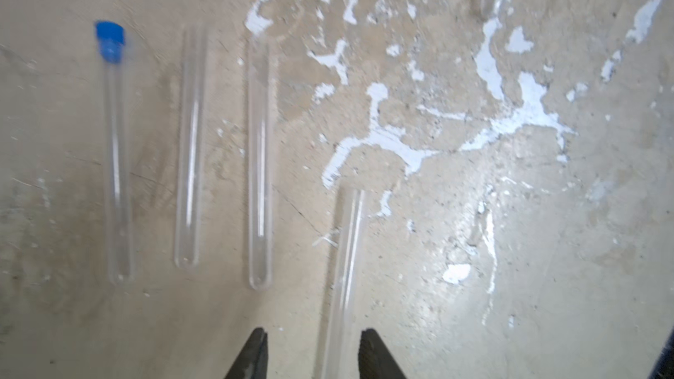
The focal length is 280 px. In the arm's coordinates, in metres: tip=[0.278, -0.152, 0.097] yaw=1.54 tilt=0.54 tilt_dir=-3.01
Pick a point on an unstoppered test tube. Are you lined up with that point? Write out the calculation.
Unstoppered test tube: at (341, 287)
Going straight down, the gripper lands at: (327, 280)
Error right in the image ≈ 0.009 m
Error up in the image ≈ -0.005 m
Image right, in the arm's axes = (cos(yaw), sin(yaw)) = (cos(1.54), sin(1.54)) = (0.031, 1.000)
Image up, in the arm's axes = (-sin(yaw), cos(yaw)) = (-1.000, 0.031)
Move = error right × image right + error up × image up = 0.009 × (0.031, 1.000) + (-0.005) × (-1.000, 0.031) = (0.005, 0.009) m
Target = tip + move = (0.278, -0.152) + (0.005, 0.009) = (0.283, -0.143) m
Length of the move = √(0.005² + 0.009²) = 0.010 m
Lined up (within 0.02 m)? 0.010 < 0.02, so yes
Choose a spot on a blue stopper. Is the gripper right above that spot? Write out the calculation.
Blue stopper: at (109, 39)
Going straight down, the gripper lands at: (327, 280)
Error right in the image ≈ -0.140 m
Error up in the image ≈ 0.147 m
Image right, in the arm's axes = (cos(yaw), sin(yaw)) = (cos(1.54), sin(1.54)) = (0.031, 1.000)
Image up, in the arm's axes = (-sin(yaw), cos(yaw)) = (-1.000, 0.031)
Move = error right × image right + error up × image up = -0.140 × (0.031, 1.000) + 0.147 × (-1.000, 0.031) = (-0.151, -0.135) m
Target = tip + move = (0.278, -0.152) + (-0.151, -0.135) = (0.127, -0.287) m
Length of the move = √((-0.151)² + (-0.135)²) = 0.203 m
Lined up (within 0.02 m)? 0.203 ≥ 0.02, so no
